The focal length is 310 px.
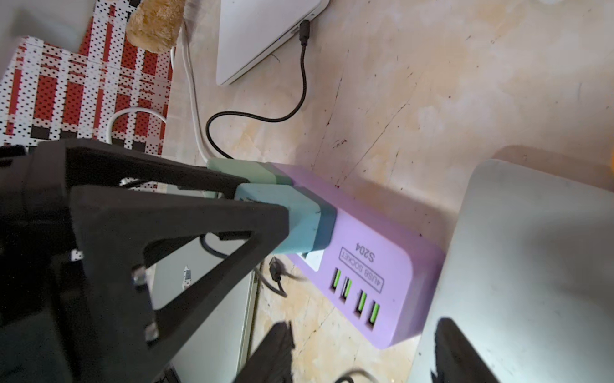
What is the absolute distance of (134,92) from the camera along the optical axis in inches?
26.11

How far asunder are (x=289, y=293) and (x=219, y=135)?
233mm

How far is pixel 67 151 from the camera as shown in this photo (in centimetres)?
14.7

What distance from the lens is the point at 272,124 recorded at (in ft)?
1.03

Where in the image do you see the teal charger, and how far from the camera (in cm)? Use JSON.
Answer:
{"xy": [293, 212], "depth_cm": 16.7}

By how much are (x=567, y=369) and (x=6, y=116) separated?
0.76 m

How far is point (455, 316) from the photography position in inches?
5.37

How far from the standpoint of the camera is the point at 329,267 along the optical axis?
184 mm

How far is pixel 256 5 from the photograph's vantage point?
329mm

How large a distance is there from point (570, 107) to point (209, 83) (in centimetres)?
44.9

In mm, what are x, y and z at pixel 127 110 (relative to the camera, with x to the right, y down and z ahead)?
(-341, -150, 657)

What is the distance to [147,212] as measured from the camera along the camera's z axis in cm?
11.1

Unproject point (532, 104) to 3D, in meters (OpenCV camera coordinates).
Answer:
(0.104, -0.037, 0.123)

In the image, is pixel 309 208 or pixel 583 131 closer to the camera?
pixel 583 131

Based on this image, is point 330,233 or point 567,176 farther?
point 330,233

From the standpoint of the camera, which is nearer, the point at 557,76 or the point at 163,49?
the point at 557,76

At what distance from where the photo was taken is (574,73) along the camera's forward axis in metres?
0.11
